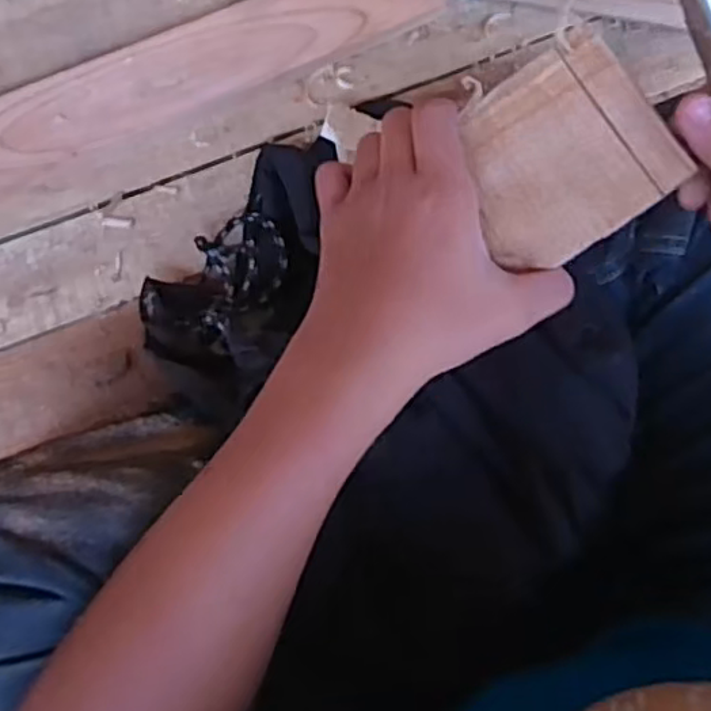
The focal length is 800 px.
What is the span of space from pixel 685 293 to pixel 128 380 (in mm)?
378

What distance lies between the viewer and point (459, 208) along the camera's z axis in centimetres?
34.5

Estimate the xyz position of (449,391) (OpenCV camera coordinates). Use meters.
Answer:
(0.049, 0.014, 0.434)

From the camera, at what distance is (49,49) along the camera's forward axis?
53.6 centimetres

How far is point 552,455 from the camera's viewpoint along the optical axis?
44.9cm

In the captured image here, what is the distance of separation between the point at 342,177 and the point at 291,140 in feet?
0.650

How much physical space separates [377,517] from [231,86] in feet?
0.977

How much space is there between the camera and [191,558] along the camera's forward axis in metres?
0.335

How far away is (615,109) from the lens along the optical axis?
33.2cm

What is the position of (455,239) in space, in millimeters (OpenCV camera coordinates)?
(43, -53, 344)

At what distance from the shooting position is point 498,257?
0.369 metres

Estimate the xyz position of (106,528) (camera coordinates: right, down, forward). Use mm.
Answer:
(-116, 75, 394)

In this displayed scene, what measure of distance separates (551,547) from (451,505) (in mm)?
59

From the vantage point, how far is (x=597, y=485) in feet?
1.488

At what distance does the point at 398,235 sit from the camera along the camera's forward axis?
342 mm

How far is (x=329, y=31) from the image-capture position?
0.528 meters

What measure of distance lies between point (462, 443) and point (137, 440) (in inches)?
6.79
